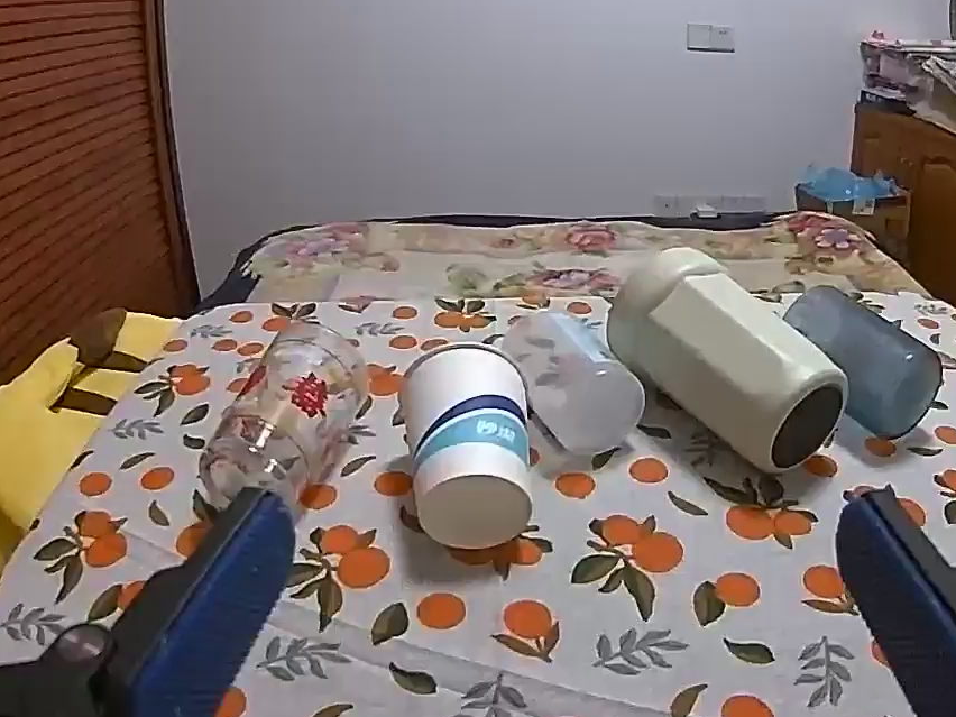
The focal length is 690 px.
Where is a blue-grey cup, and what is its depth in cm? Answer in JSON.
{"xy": [863, 361], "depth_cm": 38.7}
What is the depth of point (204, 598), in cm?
7.8
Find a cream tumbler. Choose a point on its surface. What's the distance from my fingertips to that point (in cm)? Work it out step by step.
Where the fingertips would meet: at (567, 482), depth: about 13.1 cm
Cream tumbler: at (725, 373), depth: about 35.5 cm
Forward = object depth - fingertip depth = 35.5 - 13.1 = 22.4 cm
Right of the fingertips: about 8.3 cm
Down from the fingertips: about 0.2 cm
Distance = sqrt(forward^2 + right^2 + down^2) = sqrt(22.4^2 + 8.3^2 + 0.2^2) = 23.9 cm
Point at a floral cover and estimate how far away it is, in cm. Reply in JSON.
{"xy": [576, 245], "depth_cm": 149.6}
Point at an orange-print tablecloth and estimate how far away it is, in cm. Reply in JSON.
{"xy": [576, 681], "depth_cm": 24.0}
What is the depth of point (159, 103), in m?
1.151
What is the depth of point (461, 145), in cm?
228.3
